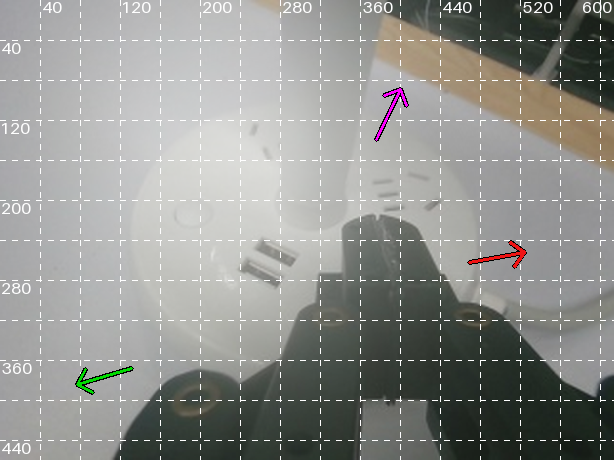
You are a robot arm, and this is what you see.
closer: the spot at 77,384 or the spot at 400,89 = the spot at 77,384
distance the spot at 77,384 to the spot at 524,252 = 0.17 m
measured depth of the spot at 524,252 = 0.17 m
